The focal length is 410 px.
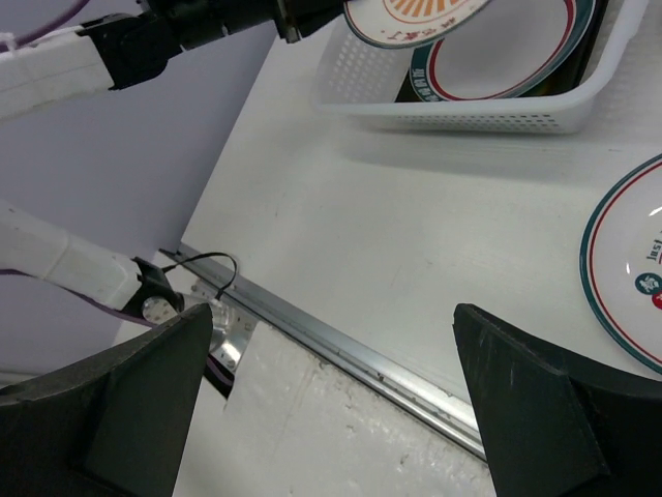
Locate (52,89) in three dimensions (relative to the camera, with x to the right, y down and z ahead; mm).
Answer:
(-263, -150, 373)

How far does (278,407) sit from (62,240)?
1.053ft

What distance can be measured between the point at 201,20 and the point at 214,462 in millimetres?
548

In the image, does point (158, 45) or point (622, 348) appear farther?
point (158, 45)

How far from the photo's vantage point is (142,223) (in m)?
0.82

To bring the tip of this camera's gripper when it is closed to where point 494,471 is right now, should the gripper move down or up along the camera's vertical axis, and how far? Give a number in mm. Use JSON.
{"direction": "down", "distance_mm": 38}

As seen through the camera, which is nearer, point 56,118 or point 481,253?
point 481,253

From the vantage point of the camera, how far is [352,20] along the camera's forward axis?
434mm

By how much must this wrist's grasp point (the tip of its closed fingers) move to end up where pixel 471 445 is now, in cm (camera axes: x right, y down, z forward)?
(12.4, 15.2, 21.5)

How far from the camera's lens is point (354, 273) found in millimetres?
518

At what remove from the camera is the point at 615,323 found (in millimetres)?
320

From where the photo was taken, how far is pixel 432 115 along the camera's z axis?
41.6cm

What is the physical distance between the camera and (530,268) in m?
0.39

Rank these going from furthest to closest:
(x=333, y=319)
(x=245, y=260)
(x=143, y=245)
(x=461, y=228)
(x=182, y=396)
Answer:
(x=143, y=245) → (x=245, y=260) → (x=333, y=319) → (x=461, y=228) → (x=182, y=396)

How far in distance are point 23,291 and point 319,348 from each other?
57.4 centimetres

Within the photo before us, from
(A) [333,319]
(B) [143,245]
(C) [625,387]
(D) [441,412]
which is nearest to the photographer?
(C) [625,387]

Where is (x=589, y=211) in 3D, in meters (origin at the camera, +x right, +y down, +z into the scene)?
(0.232, -0.036, 0.369)

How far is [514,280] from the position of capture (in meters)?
0.39

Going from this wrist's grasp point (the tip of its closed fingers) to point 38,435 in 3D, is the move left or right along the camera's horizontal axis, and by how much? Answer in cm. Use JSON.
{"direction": "left", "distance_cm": 4.4}

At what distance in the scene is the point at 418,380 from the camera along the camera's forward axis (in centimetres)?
41.7

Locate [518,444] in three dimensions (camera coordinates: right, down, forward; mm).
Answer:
(44, 47, 98)

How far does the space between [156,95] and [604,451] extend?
873 millimetres

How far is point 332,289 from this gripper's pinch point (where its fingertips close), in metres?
0.38

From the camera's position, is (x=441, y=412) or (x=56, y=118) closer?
(x=441, y=412)

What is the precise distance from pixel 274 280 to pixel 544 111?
411 millimetres

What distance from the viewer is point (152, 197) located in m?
0.82

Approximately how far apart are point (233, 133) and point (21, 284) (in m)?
0.48
